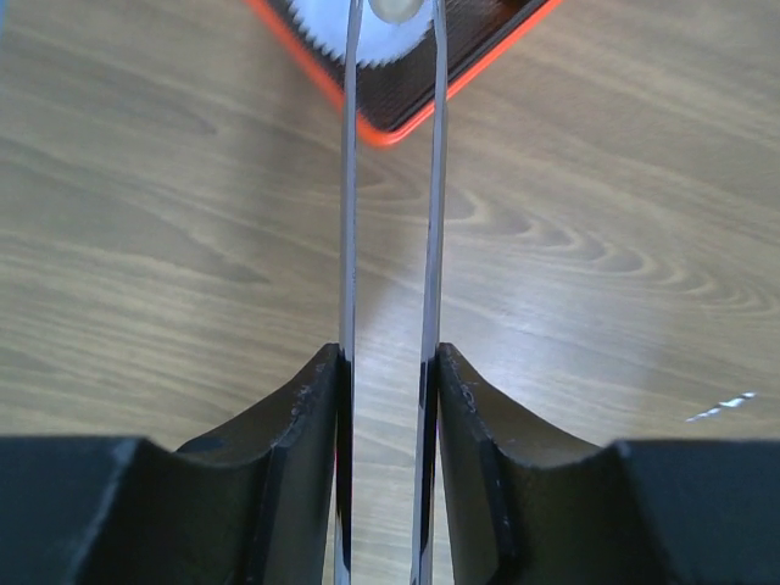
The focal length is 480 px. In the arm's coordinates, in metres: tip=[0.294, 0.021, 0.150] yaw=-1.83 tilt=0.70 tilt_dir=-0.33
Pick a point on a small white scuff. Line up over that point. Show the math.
Small white scuff: pixel (735, 402)
Going straight down, the gripper lands at: (377, 282)
Error right in the image ~ 0.245 m
Error up in the image ~ -0.087 m
Image right, in the arm's axes = (cos(yaw), sin(yaw)) = (cos(-1.83), sin(-1.83)) = (-0.256, -0.967)
Image up, in the arm's axes = (-sin(yaw), cos(yaw)) = (0.967, -0.256)
Move = error right * image right + error up * image up = 0.245 * (-0.256, -0.967) + (-0.087) * (0.967, -0.256) = (-0.147, -0.215) m
New position = tip + move = (0.294, 0.021) + (-0.147, -0.215) = (0.147, -0.194) m
Distance to move = sqrt((-0.147)**2 + (-0.215)**2) = 0.260 m
Lined up to begin with (within 0.02 m)? 0.260 >= 0.02, so no
